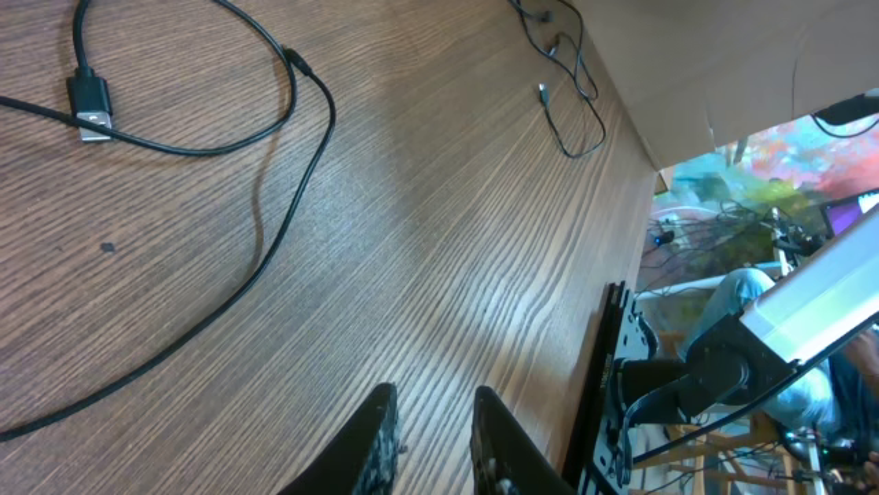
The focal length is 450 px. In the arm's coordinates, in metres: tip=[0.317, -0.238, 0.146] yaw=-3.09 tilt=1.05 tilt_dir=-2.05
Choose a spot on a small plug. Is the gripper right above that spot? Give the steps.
Small plug: at (87, 87)
Where the gripper would land: (202, 415)
Error right in the picture ≈ -0.081 m
Error up in the picture ≈ 0.137 m
Picture right, in the arm's axes = (cos(yaw), sin(yaw)) = (cos(-3.09), sin(-3.09)) = (-0.999, -0.052)
Picture up, in the arm's axes = (-sin(yaw), cos(yaw)) = (0.052, -0.999)
Move = error right * picture right + error up * picture up = -0.081 * (-0.999, -0.052) + 0.137 * (0.052, -0.999) = (0.088, -0.133) m
New position = tip + move = (0.317, -0.238) + (0.088, -0.133) = (0.405, -0.371) m
Distance to move = sqrt(0.088^2 + (-0.133)^2) = 0.159 m
Lined up (within 0.02 m)? 0.159 >= 0.02, so no
